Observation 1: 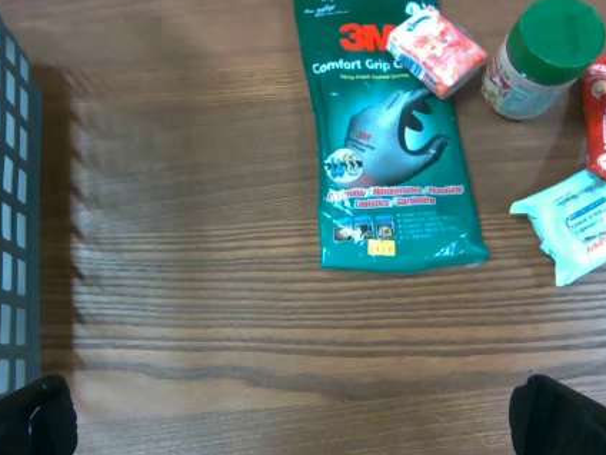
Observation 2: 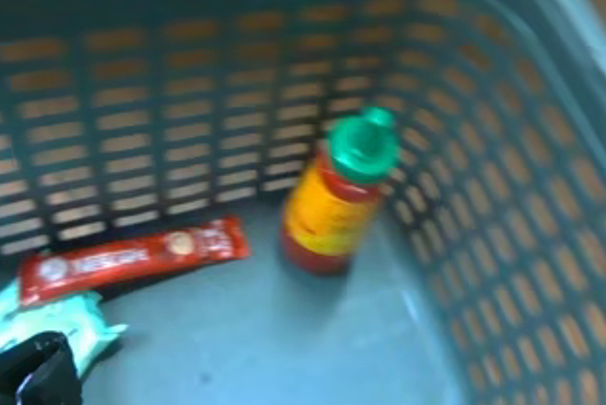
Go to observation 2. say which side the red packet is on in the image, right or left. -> Left.
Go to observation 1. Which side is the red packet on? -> Right.
